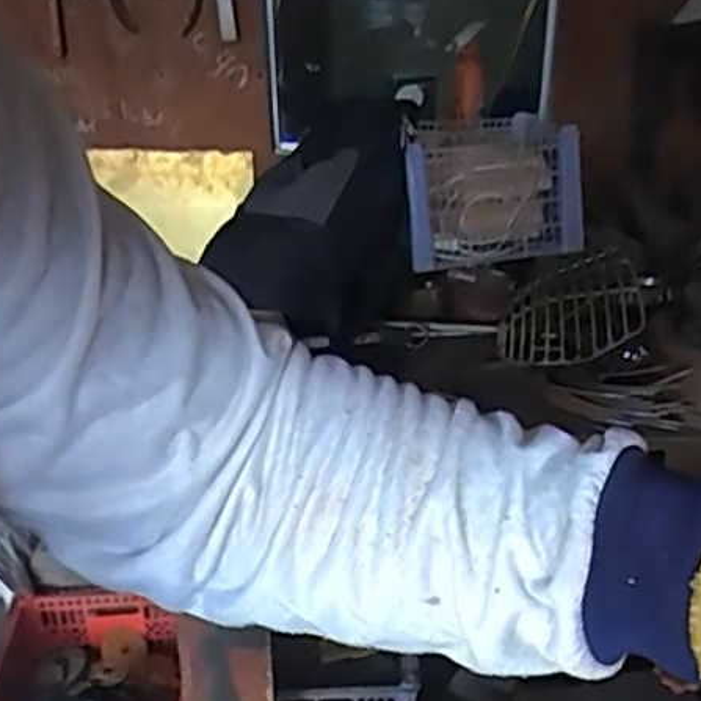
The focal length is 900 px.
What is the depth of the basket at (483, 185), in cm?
144.2
